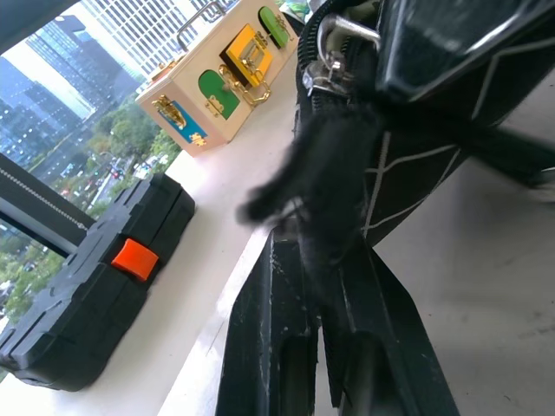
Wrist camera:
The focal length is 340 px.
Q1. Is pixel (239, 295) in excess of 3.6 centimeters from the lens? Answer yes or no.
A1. yes

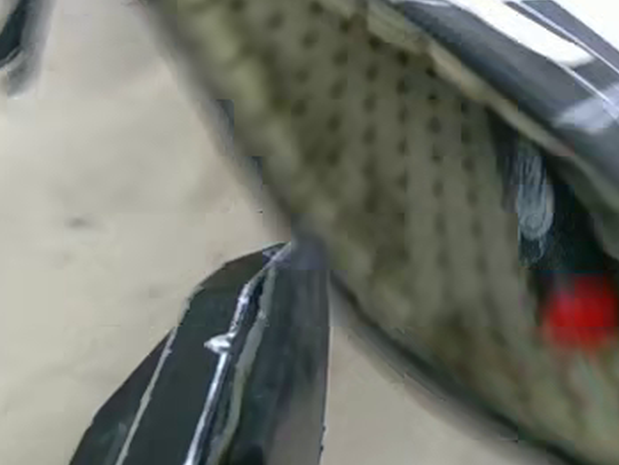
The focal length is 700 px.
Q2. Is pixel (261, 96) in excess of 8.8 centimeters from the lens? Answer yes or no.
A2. yes

